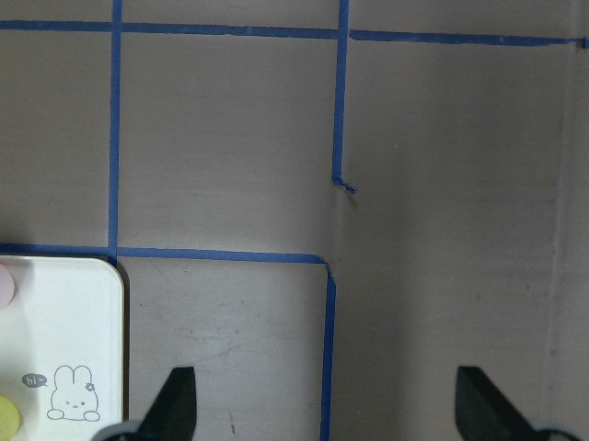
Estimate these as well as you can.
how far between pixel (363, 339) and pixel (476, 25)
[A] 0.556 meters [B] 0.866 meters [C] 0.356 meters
C
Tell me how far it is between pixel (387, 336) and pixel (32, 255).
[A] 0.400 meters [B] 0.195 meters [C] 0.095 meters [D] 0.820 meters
A
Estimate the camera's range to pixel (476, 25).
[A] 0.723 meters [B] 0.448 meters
B
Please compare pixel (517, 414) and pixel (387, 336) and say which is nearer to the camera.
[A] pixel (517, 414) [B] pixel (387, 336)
A
